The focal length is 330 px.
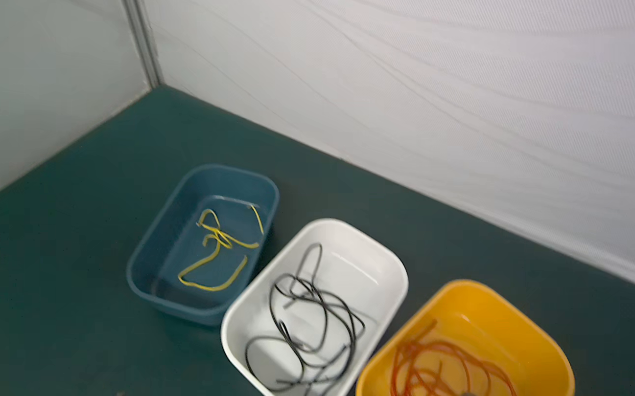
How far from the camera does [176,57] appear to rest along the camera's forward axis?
0.77 m

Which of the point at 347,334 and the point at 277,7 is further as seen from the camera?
the point at 277,7

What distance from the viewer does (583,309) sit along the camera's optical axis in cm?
51.8

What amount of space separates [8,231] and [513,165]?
842 millimetres

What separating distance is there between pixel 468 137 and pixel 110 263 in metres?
0.61

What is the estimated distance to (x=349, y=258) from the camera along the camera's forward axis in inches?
20.47

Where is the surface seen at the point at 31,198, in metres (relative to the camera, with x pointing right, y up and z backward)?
(-0.523, -0.001, -0.561)

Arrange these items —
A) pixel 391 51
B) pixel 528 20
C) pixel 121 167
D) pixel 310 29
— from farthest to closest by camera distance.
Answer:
pixel 121 167, pixel 310 29, pixel 391 51, pixel 528 20

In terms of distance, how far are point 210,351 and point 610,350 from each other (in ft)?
1.82

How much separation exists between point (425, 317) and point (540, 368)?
0.15 metres

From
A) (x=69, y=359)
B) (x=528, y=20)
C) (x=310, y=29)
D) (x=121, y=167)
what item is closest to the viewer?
(x=69, y=359)

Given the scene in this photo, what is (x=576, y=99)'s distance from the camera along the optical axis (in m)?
0.47

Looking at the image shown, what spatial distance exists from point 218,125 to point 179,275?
37.3cm

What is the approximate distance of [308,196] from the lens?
2.049 ft

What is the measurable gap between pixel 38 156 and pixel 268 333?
60.6 cm

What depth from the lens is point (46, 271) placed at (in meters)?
0.47

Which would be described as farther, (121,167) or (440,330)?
(121,167)

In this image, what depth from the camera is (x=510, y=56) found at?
1.576 ft

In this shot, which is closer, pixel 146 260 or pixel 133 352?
pixel 133 352

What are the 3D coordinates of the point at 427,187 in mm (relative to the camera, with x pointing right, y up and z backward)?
(210, 16, -661)

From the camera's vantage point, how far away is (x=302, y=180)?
0.65 m

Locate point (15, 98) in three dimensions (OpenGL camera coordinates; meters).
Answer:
(-0.555, 0.170, -0.576)

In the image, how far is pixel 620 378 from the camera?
0.45 meters
